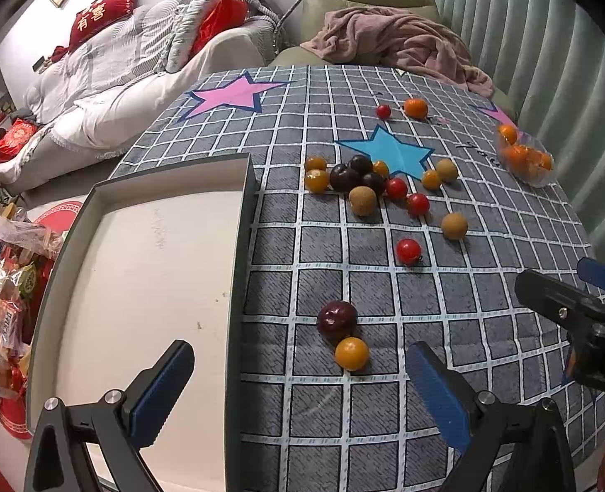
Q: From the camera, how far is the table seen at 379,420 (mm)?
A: The table seen at 379,420 sits about 132 mm away.
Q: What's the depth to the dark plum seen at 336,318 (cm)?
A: Depth: 15.4 cm.
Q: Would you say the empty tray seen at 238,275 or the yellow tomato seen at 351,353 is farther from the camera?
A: The more distant is the empty tray.
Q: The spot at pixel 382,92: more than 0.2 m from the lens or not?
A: yes
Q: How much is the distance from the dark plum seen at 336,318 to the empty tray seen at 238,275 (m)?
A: Somewhere around 0.071 m.
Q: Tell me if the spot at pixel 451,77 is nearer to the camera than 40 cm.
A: no
